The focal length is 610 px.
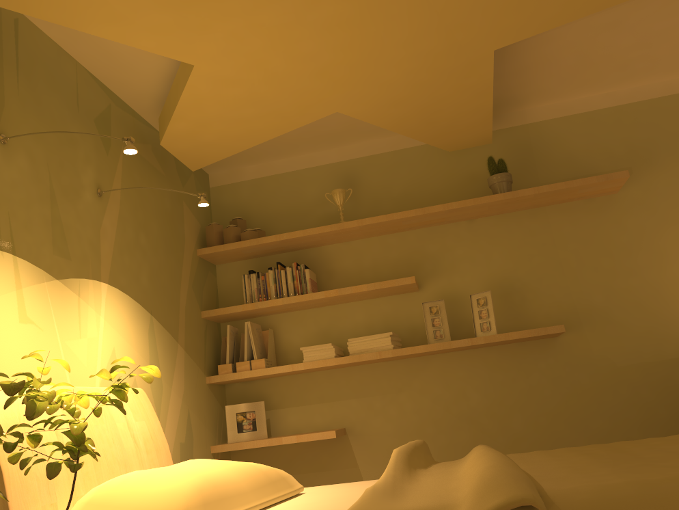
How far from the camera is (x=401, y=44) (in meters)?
2.60

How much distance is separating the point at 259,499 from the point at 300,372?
5.38 ft

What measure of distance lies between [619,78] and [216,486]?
129 inches

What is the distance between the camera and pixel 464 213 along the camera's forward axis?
369cm

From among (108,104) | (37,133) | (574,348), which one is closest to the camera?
(37,133)

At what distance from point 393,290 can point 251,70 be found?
1619 mm

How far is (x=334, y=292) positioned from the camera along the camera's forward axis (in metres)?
3.60

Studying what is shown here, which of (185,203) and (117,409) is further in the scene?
(185,203)

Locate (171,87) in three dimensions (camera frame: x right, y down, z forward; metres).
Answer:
(-0.88, -0.87, 3.14)

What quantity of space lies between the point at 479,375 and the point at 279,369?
3.91 ft

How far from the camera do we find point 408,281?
11.6ft

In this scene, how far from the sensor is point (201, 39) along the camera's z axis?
2.39m

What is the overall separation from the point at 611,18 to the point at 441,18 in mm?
1143

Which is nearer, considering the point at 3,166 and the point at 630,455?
the point at 630,455

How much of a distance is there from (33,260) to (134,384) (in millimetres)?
833

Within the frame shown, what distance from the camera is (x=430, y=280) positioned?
150 inches

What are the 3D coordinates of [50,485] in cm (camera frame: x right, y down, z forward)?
(-91, 72, 190)

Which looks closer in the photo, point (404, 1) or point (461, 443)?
point (404, 1)

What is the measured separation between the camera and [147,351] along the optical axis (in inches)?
118

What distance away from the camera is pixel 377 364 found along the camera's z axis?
3.75 m

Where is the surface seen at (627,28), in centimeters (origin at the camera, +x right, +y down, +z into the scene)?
(150, -118, 316)

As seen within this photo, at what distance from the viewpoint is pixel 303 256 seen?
13.1ft

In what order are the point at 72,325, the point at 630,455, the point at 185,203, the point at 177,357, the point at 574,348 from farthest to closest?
the point at 185,203 > the point at 574,348 > the point at 177,357 > the point at 72,325 > the point at 630,455
